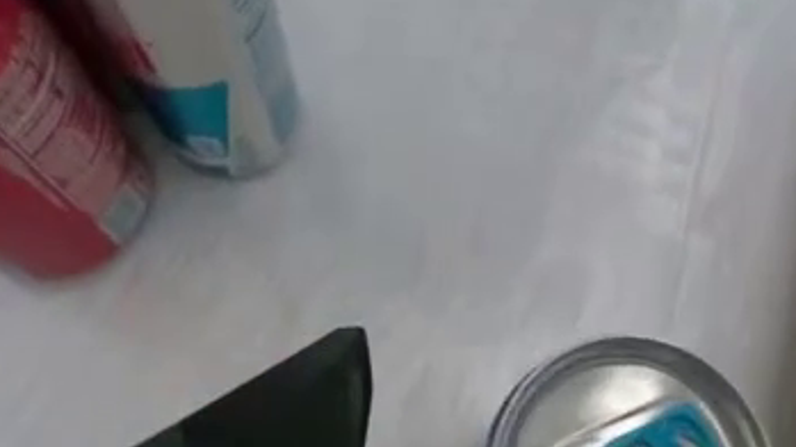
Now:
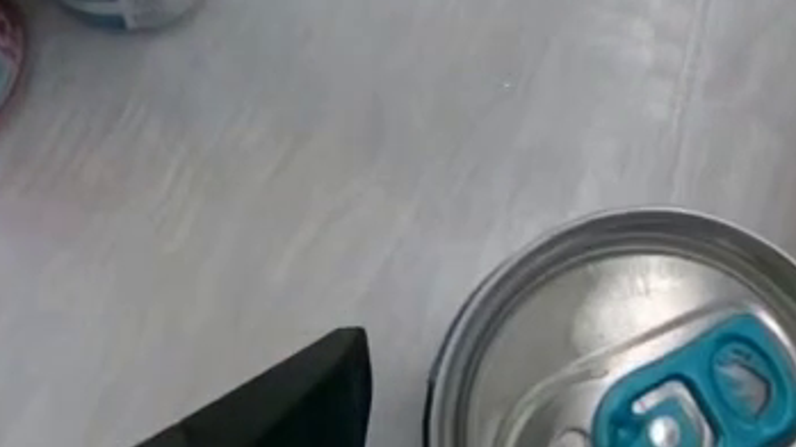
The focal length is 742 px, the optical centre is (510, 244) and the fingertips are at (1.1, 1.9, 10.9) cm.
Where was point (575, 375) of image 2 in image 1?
[578, 440]
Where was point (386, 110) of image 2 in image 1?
[429, 239]
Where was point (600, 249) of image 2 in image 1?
[596, 360]
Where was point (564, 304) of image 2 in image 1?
[572, 394]
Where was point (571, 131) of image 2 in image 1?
[582, 256]
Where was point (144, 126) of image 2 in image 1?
[237, 251]
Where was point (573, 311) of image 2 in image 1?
[578, 399]
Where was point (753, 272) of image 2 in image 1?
[694, 378]
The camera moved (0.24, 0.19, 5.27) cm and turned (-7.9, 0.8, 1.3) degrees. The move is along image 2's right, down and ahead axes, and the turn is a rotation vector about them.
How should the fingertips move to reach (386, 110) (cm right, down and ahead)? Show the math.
Same point in image 1: (429, 239)
Lens distortion: small
With the camera's turn undone = (429, 239) rotated by (7.9, -0.8, -1.3) degrees = (416, 138)
Shift in x = 416 - 386 = 30 px
Pixels from centre = 416 - 510 = -94 px
Depth = (focal length * move right - pixels from centre * move ahead) / shift = (742 * 0.24 - (-94) * 5.27) / 30 = (178.08 - (-495.38)) / 30 = 673.46 / 30 = 22.4 cm
Right of the camera = (x - centre x) * depth / focal length = (386 - 510) * 22.4 / 742 = -3.7 cm
Down from the camera = (y - centre y) * depth / focal length = (110 - 244) * 22.4 / 742 = -4.0 cm
From the fingertips = (right, down, depth) - fingertips = (-3.7, -4.0, 22.4) - (1.1, 1.9, 10.9) = (-4.8, -5.9, 11.5) cm
Is that point where the fingertips would close? no
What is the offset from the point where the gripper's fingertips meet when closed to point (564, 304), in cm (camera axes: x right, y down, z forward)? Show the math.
Same point in image 1: (572, 394)
Lens distortion: small, but the parallax is too slight for a reliable depth
Depth ~ 9.0 cm
Right of the camera = (x - centre x) * depth / focal length = (564 - 510) * 9.0 / 742 = 0.7 cm
Down from the camera = (y - centre y) * depth / focal length = (304 - 244) * 9.0 / 742 = 0.7 cm
From the fingertips = (right, down, depth) - fingertips = (0.7, 0.7, 9.0) - (1.1, 1.9, 10.9) = (-0.4, -1.2, -1.9) cm
Is that point where the fingertips would close? maybe
